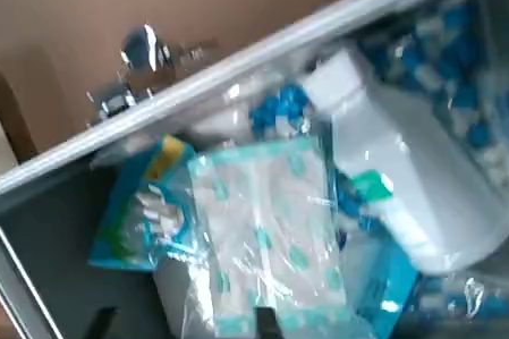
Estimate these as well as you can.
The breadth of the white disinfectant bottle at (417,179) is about 4.2 centimetres.
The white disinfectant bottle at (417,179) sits 17.2 centimetres from the camera.
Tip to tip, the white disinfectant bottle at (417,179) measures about 10.0 centimetres.
